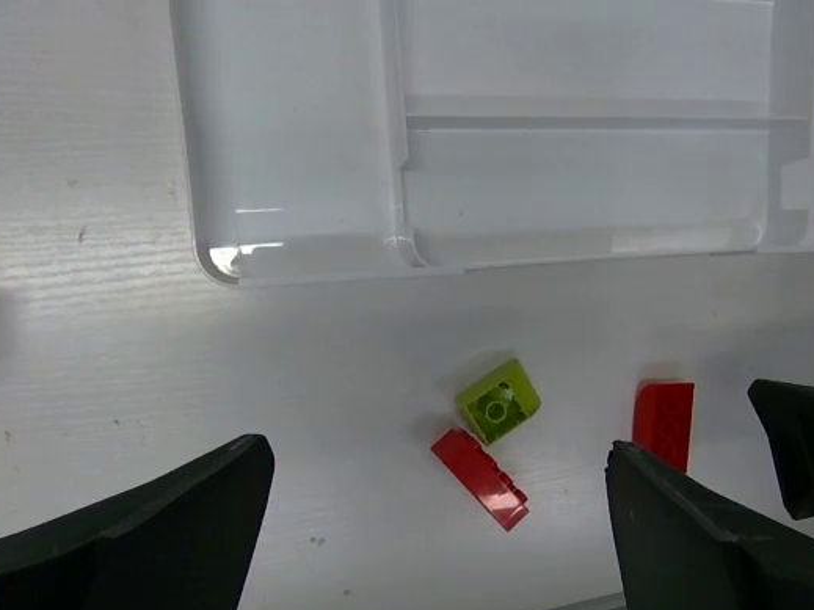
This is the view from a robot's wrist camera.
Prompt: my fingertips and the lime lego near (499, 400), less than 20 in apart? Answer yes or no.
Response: yes

